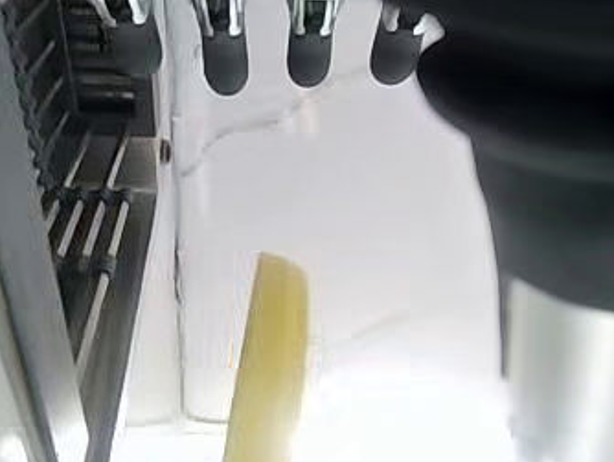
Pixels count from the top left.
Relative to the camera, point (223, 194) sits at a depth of 75.5 centimeters.
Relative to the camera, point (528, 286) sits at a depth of 7.1 centimeters.
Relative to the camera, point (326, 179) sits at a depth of 75.2 centimeters.
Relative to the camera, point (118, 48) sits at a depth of 16.6 centimeters.
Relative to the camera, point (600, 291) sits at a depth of 6.6 centimeters.
